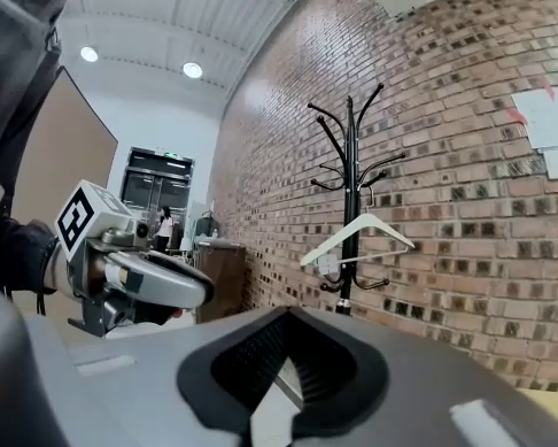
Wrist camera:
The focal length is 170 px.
distance pixel (x=199, y=87) to pixel (x=277, y=63) (meters) = 4.45
estimated depth of pixel (x=199, y=87) (meters) = 4.66
more distant: pixel (x=277, y=63) or pixel (x=412, y=310) = pixel (x=277, y=63)
